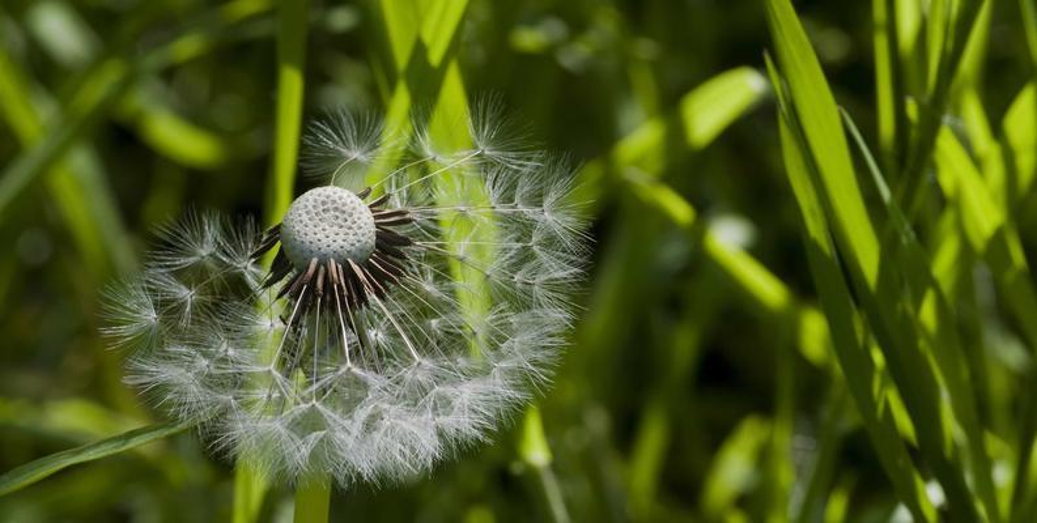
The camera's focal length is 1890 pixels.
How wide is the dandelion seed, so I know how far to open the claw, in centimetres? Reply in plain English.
Measured across, the dandelion seed comes to 4.5 centimeters.

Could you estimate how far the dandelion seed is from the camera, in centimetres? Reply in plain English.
The distance from the camera to the dandelion seed comes out to 17.6 centimeters.

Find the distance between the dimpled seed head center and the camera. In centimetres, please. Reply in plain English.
The camera depth at the dimpled seed head center is 16.5 centimeters.

